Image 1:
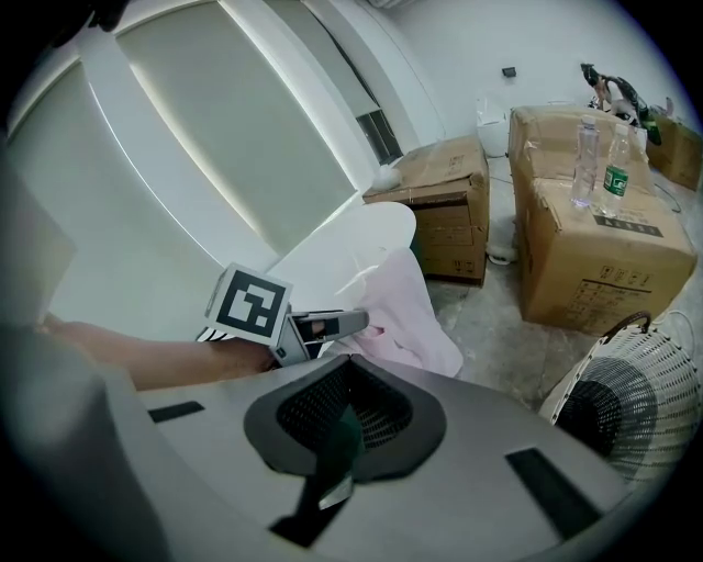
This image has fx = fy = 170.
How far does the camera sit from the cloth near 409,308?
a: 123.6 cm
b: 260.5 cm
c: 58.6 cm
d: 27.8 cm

d: 27.8 cm

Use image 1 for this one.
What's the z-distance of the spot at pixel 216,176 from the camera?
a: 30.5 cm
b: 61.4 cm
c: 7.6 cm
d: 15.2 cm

b: 61.4 cm

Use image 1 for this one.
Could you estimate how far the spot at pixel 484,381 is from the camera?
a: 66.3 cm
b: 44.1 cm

b: 44.1 cm

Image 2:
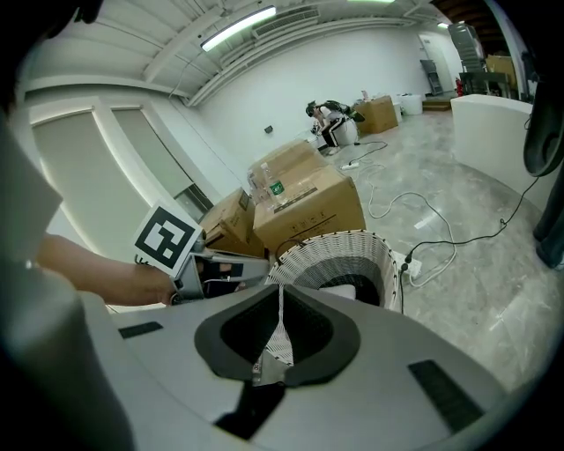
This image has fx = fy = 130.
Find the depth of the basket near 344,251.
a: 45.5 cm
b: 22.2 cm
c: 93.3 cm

a: 45.5 cm

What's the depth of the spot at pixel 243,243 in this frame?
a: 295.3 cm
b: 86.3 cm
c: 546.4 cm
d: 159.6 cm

b: 86.3 cm

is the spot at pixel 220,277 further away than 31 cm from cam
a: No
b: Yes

a: No

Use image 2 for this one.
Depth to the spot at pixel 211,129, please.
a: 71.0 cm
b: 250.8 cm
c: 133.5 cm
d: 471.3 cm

b: 250.8 cm

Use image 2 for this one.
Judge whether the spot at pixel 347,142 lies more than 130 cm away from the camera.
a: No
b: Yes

b: Yes

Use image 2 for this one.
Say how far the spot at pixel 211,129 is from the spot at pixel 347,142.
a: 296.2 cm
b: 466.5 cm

a: 296.2 cm

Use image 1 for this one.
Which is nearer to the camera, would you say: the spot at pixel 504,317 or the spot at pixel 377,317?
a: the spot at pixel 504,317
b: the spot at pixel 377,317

b: the spot at pixel 377,317

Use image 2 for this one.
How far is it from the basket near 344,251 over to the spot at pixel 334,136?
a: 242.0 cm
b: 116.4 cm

a: 242.0 cm

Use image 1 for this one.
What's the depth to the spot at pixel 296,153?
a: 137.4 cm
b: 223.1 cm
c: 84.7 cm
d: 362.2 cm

c: 84.7 cm

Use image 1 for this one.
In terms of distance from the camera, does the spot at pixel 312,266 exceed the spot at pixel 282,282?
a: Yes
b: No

a: Yes

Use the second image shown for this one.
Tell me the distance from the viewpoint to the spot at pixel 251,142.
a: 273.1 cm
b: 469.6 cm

a: 273.1 cm

